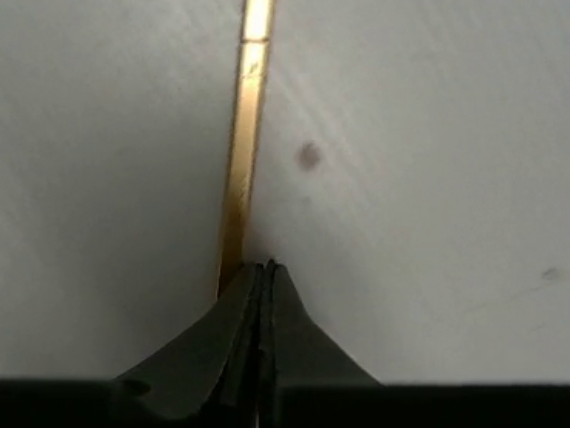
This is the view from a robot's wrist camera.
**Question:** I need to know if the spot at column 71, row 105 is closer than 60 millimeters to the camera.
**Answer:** No.

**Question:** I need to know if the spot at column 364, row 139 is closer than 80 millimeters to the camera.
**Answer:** No.

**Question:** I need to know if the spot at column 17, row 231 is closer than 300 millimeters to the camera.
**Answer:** Yes.

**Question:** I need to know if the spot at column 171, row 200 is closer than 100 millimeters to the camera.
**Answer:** No.

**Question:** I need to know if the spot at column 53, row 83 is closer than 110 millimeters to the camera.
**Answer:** No.

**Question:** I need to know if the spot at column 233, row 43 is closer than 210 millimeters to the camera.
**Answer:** Yes.

